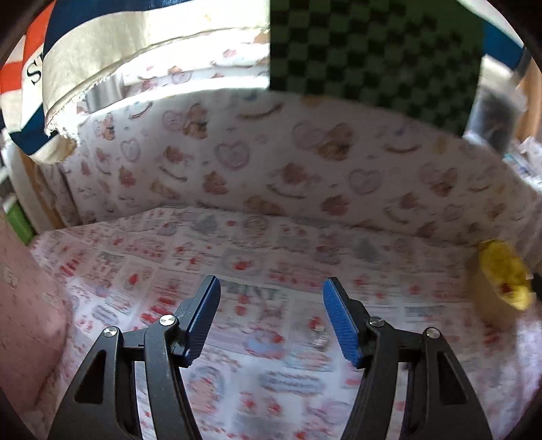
**If I'm looking through this camera, how far away is the surface at (310, 93)?**
12.4 cm

**Where along the depth axis is the surface at (352, 72), counting from the camera?**
10.5 cm

**How far is the surface at (108, 256) from where the picture was taken?**
19.6 cm

**Could you estimate how far the surface at (355, 215) is from the camera?**
22.0 cm

**Along the viewing direction, how far away is the surface at (134, 343)?**
6.0 cm

**Looking at this photo, what's the depth of the surface at (374, 180)?**
18.5 cm

**What is the true 3D distance from the surface at (310, 93) to the surface at (378, 189)?**
12.1 cm

